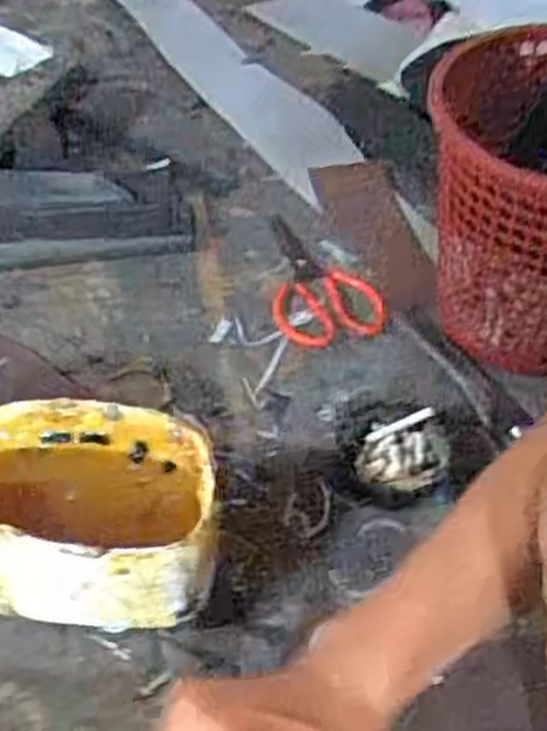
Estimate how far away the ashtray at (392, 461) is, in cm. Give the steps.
Edge pixels: (333, 455), (452, 455)
Actual size ≈ 10.5 cm
Size in the image = 452 − 333 = 119 px
Focal length ≈ 890 px
Depth = focal length × actual size ÷ size in the image = 890 × 10.5 ÷ 119 = 78.5 cm
